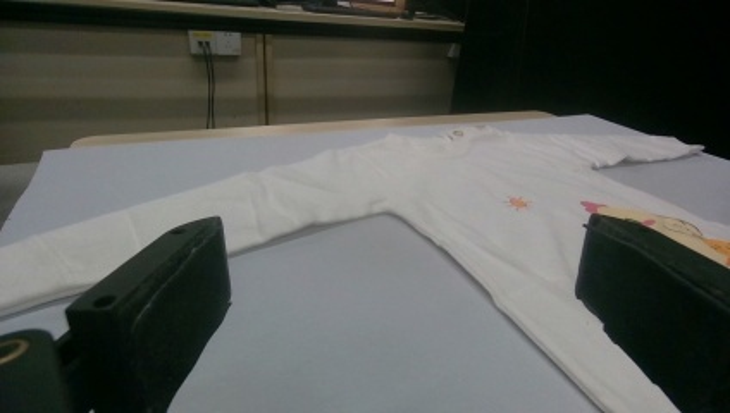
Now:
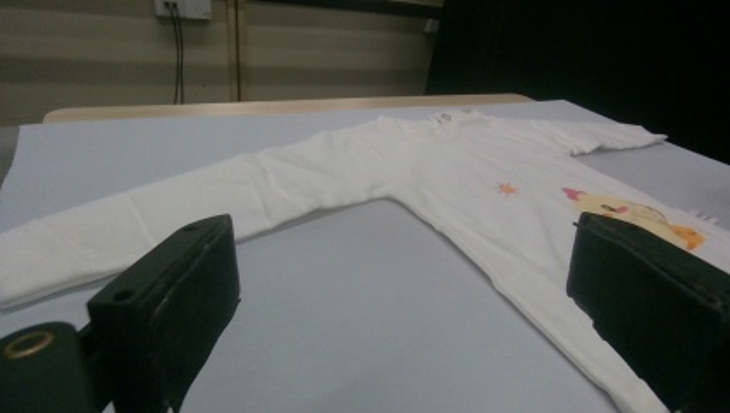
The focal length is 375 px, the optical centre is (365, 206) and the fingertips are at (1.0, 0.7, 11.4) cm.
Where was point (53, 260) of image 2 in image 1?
[43, 273]
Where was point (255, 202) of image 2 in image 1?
[250, 217]
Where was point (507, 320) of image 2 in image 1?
[505, 340]
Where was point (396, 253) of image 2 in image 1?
[391, 268]
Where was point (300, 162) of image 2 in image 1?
[301, 179]
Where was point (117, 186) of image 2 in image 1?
[119, 204]
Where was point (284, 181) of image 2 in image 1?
[283, 197]
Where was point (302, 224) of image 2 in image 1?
[296, 239]
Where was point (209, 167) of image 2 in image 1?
[210, 185]
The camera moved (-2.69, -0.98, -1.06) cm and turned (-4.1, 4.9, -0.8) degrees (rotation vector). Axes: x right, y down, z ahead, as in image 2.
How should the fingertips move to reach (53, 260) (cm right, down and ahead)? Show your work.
In image 1: (43, 273)
Lens distortion: small
Without the rotation = (43, 273) rotated by (4.1, -4.9, 0.8) degrees = (-14, 245)
Shift in x = -14 − 53 = -67 px
Pixels from centre = -14 − 365 = -379 px
Depth = (focal length × move right − pixels from centre × move ahead) / shift = (375 × (-2.69) − (-379) × (-1.06)) / (-67) = (-1008.75 − 401.74) / (-67) = -1410.49 / (-67) = 21.1 cm
Right of the camera ≈ -17.8 cm
Down from the camera ≈ 3.1 cm
Offset = (right, down, depth) − fingertips = (-17.8, 3.1, 21.1) − (1.0, 0.7, 11.4) = (-18.8, 2.4, 9.7) cm
Between the fingers? no
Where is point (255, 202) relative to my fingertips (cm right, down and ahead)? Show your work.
In image 1: (250, 217)
Lens distortion: small
Without the rotation = (250, 217) rotated by (4.1, -4.9, 0.8) degrees = (214, 188)
Shift in x = 214 − 255 = -41 px
Pixels from centre = 214 − 365 = -151 px
Depth = (focal length × move right − pixels from centre × move ahead) / shift = (375 × (-2.69) − (-151) × (-1.06)) / (-41) = (-1008.75 − 160.06) / (-41) = -1168.81 / (-41) = 28.5 cm
Right of the camera = (x − centre x) × depth / focal length = (255 − 365) × 28.5 / 375 = -8.4 cm
Down from the camera = (y − centre y) × depth / focal length = (202 − 206) × 28.5 / 375 = -0.3 cm
Offset = (right, down, depth) − fingertips = (-8.4, -0.3, 28.5) − (1.0, 0.7, 11.4) = (-9.4, -1.0, 17.1) cm
Between the fingers? no
